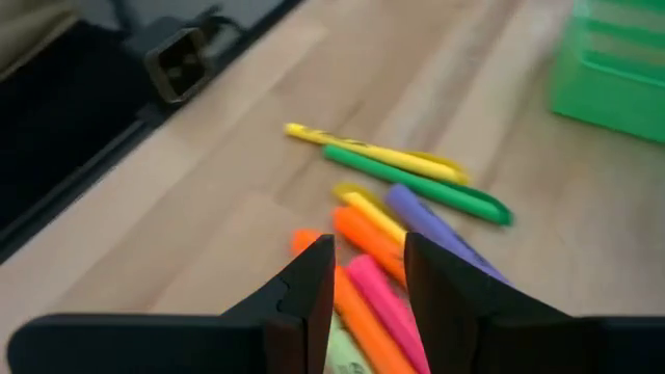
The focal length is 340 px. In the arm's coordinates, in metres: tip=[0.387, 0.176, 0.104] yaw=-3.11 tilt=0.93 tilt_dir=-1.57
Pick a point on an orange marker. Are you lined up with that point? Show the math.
Orange marker: pixel (354, 224)
Spot straight below the gripper: (344, 312)
Gap right in the image ≈ 0.007 m
Gap up in the image ≈ 0.051 m
Image right, in the arm's axes = (cos(yaw), sin(yaw)) = (cos(-3.11), sin(-3.11)) = (-1.000, -0.032)
Image up, in the arm's axes = (-sin(yaw), cos(yaw)) = (0.032, -1.000)
Move = gap right × image right + gap up × image up = 0.007 × (-1.000, -0.032) + 0.051 × (0.032, -1.000) = (-0.005, -0.051) m
Target = tip + move = (0.387, 0.176) + (-0.005, -0.051) = (0.382, 0.125) m
Distance to move = √((-0.005)² + (-0.051)²) = 0.051 m
Lined up (within 0.02 m)? 0.051 ≥ 0.02, so no
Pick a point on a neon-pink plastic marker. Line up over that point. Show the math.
Neon-pink plastic marker: pixel (393, 313)
Spot straight below the gripper: (344, 312)
Gap right in the image ≈ 0.027 m
Gap up in the image ≈ -0.001 m
Image right, in the arm's axes = (cos(yaw), sin(yaw)) = (cos(-3.11), sin(-3.11)) = (-1.000, -0.032)
Image up, in the arm's axes = (-sin(yaw), cos(yaw)) = (0.032, -1.000)
Move = gap right × image right + gap up × image up = 0.027 × (-1.000, -0.032) + (-0.001) × (0.032, -1.000) = (-0.027, 0.000) m
Target = tip + move = (0.387, 0.176) + (-0.027, 0.000) = (0.360, 0.176) m
Distance to move = √((-0.027)² + 0.000²) = 0.027 m
Lined up before the move (within 0.02 m)? 0.027 ≥ 0.02, so no
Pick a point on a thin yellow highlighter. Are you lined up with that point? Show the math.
Thin yellow highlighter: pixel (419, 162)
Spot straight below the gripper: (344, 312)
Gap right in the image ≈ 0.051 m
Gap up in the image ≈ 0.096 m
Image right, in the arm's axes = (cos(yaw), sin(yaw)) = (cos(-3.11), sin(-3.11)) = (-1.000, -0.032)
Image up, in the arm's axes = (-sin(yaw), cos(yaw)) = (0.032, -1.000)
Move = gap right × image right + gap up × image up = 0.051 × (-1.000, -0.032) + 0.096 × (0.032, -1.000) = (-0.048, -0.098) m
Target = tip + move = (0.387, 0.176) + (-0.048, -0.098) = (0.339, 0.078) m
Distance to move = √((-0.048)² + (-0.098)²) = 0.109 m
Lined up (within 0.02 m)? 0.109 ≥ 0.02, so no
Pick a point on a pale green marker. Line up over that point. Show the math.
Pale green marker: pixel (345, 358)
Spot straight below the gripper: (344, 312)
Gap right in the image ≈ 0.001 m
Gap up in the image ≈ -0.023 m
Image right, in the arm's axes = (cos(yaw), sin(yaw)) = (cos(-3.11), sin(-3.11)) = (-1.000, -0.032)
Image up, in the arm's axes = (-sin(yaw), cos(yaw)) = (0.032, -1.000)
Move = gap right × image right + gap up × image up = 0.001 × (-1.000, -0.032) + (-0.023) × (0.032, -1.000) = (-0.002, 0.023) m
Target = tip + move = (0.387, 0.176) + (-0.002, 0.023) = (0.385, 0.199) m
Distance to move = √((-0.002)² + 0.023²) = 0.023 m
Lined up before the move (within 0.02 m)? 0.023 ≥ 0.02, so no
